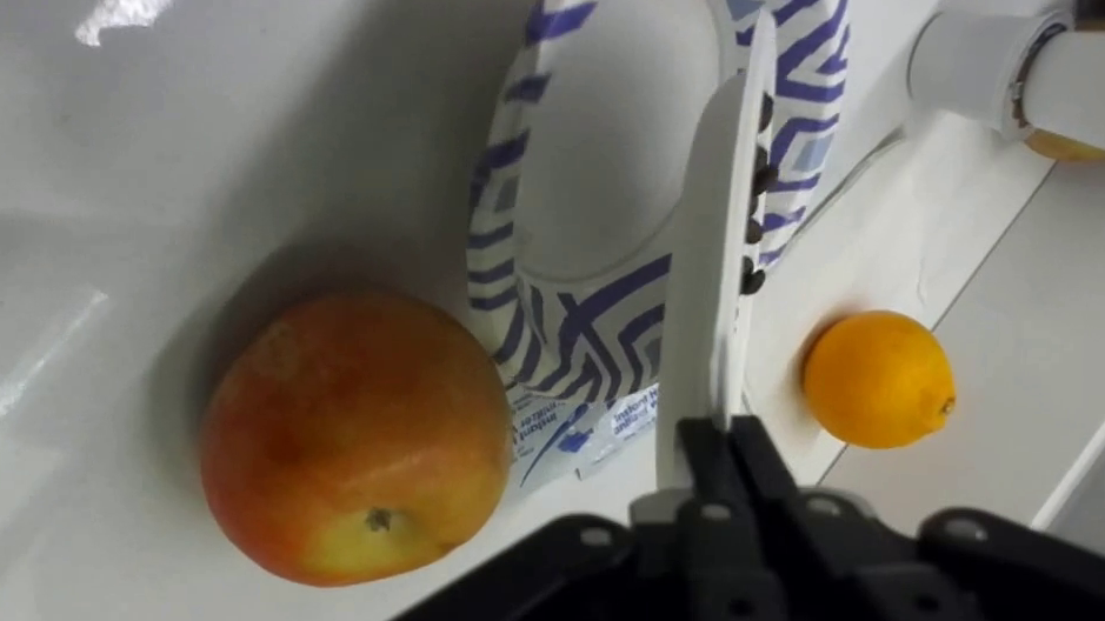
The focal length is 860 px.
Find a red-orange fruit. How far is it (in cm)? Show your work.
Pixel: (355, 438)
Opposite edges: (203, 479), (504, 396)
Span in pixels = √((504 − 203)² + (479 − 396)²) = 312 px
Real span ≈ 7.7 cm
Distance from the camera = focal length × real span / span in pixels = 860 × 7.7 / 312 = 21.2 cm
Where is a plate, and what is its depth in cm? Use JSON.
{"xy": [697, 298], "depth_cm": 16.6}
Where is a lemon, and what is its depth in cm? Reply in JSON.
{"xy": [878, 380], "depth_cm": 38.9}
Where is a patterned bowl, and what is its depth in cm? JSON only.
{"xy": [501, 213], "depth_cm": 22.9}
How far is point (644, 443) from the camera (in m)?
0.370
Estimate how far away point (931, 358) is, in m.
0.389
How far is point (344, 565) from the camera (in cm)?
21.6
